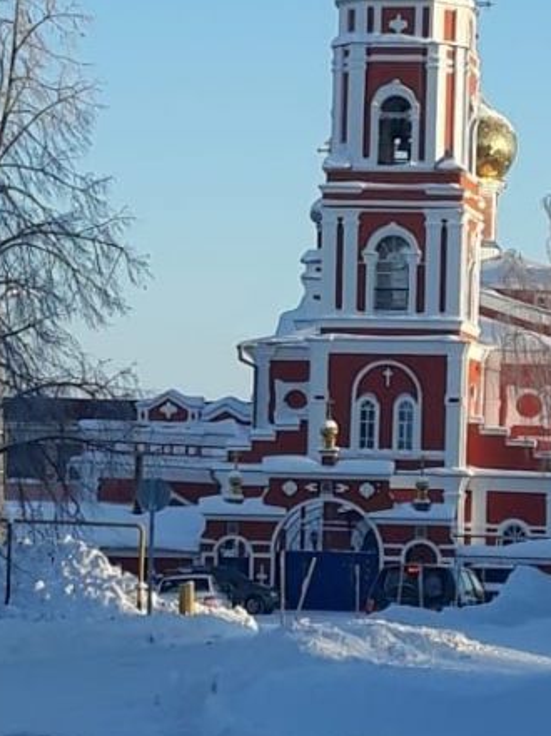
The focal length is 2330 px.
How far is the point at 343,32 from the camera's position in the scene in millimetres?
64263

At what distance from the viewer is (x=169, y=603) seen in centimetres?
4205

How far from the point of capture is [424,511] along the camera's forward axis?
6118cm

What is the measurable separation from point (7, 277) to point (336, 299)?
33176 millimetres

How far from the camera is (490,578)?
2198 inches

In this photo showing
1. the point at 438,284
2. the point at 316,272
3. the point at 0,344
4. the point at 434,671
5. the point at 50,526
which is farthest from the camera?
the point at 316,272

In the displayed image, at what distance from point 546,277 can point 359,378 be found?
755 cm

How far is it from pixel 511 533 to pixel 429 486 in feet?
14.0

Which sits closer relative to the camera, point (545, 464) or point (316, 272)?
point (545, 464)

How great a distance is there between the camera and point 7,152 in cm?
3191

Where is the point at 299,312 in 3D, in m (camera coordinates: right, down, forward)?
(0.79, -1.80, 76.13)

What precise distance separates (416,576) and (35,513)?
1348 cm

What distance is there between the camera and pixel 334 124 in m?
64.7

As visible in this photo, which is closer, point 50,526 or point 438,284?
point 50,526

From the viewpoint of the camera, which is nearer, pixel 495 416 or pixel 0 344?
pixel 0 344

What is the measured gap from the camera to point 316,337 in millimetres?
64199

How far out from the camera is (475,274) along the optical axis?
65469 mm

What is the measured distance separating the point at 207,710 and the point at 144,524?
34.8 meters

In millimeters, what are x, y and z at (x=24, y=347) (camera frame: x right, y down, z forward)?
(-3403, -274, 31676)

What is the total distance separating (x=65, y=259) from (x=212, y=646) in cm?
559

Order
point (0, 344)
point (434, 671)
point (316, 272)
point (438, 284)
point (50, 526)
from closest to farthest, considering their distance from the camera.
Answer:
point (434, 671)
point (0, 344)
point (50, 526)
point (438, 284)
point (316, 272)

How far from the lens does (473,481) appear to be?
64.5m

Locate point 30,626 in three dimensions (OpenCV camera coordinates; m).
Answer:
(-3.26, 3.45, 31.36)
